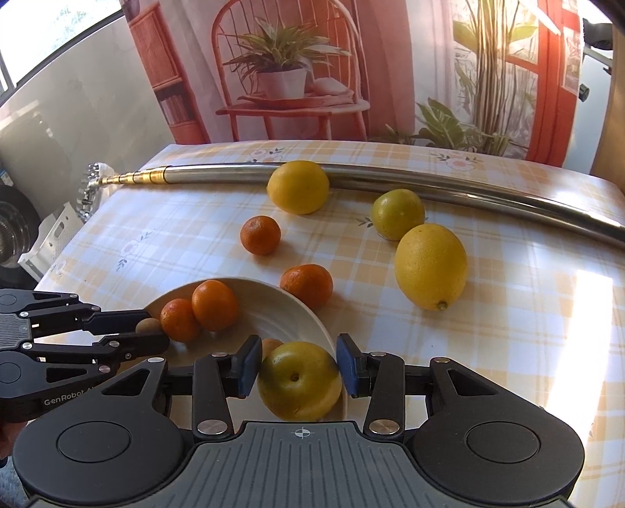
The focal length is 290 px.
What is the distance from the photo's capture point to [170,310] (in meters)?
0.21

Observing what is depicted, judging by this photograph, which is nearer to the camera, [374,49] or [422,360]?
[422,360]

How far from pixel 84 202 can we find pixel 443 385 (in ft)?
2.50

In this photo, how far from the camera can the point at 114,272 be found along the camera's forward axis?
0.32 meters

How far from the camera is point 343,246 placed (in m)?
0.27

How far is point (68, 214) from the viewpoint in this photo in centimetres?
97.1

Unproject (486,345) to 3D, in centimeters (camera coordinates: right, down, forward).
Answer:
(13.5, 5.1, 17.6)

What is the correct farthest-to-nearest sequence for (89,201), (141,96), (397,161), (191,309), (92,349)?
(141,96), (89,201), (397,161), (191,309), (92,349)

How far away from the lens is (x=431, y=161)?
336 mm

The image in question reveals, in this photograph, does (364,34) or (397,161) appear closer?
(397,161)

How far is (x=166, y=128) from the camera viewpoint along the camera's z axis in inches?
43.20

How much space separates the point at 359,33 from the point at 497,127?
362 mm

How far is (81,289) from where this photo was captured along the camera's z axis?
1.024 feet

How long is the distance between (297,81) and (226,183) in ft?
1.45

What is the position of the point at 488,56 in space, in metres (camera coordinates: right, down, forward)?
(0.378, -0.435, 0.367)

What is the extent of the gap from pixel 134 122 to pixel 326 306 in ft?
4.28

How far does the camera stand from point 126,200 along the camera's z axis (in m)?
0.44

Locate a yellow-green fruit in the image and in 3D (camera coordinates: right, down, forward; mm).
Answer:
(299, 385), at (0, 45, 112)
